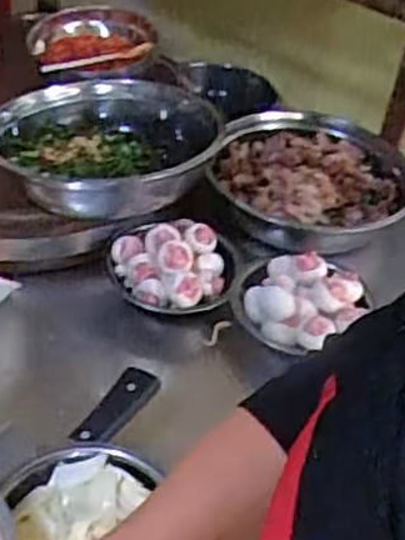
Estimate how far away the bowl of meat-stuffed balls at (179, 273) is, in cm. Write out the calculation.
Edge pixels: (106, 264), (236, 264)
Actual span: about 13.9 cm
Apparent span = 236 - 106 = 130 px
Focal length: about 800 px
Depth = focal length * actual span / apparent span = 800 * 13.9 / 130 = 85.5 cm
